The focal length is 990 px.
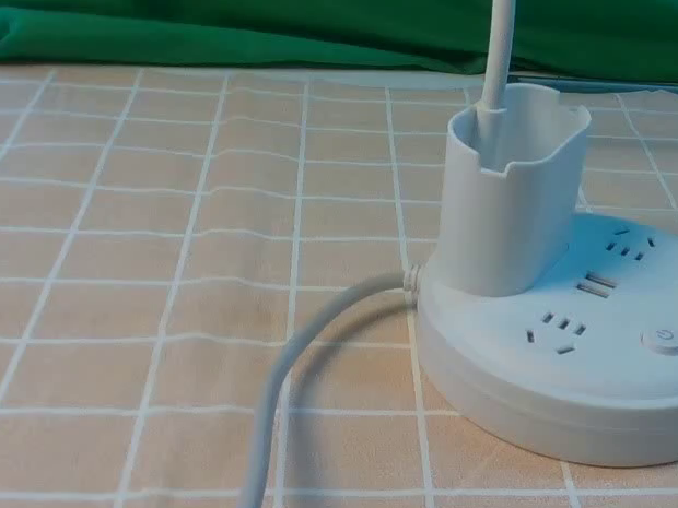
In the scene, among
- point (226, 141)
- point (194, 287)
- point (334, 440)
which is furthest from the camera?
point (226, 141)

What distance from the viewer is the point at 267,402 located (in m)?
0.365

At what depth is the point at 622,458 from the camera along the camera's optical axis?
1.101ft

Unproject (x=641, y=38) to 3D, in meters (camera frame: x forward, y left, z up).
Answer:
(0.625, -0.195, 0.140)

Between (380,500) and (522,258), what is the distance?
0.346 feet

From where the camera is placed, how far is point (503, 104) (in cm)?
37.1

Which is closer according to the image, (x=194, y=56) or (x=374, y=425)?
(x=374, y=425)

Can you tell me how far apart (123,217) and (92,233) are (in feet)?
0.060

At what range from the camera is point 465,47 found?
659mm

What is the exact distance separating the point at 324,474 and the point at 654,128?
1.173 ft

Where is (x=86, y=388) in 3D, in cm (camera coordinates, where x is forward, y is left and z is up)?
(38.1, 9.1, -5.0)

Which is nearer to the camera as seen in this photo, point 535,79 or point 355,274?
point 355,274

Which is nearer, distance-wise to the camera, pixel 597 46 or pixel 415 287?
pixel 415 287

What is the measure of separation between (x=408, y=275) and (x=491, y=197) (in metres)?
0.091

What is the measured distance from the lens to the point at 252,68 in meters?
0.658

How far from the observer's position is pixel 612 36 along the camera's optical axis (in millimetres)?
626

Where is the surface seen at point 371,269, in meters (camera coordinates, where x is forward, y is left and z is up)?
(0.453, -0.015, -0.007)

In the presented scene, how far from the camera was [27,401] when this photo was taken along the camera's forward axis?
0.375m

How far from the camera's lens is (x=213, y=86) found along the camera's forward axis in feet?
2.071

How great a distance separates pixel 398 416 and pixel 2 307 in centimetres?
17.2

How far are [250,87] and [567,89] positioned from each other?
0.666ft

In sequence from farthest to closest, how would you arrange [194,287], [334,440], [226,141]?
[226,141] → [194,287] → [334,440]

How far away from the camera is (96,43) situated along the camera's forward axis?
0.650 meters
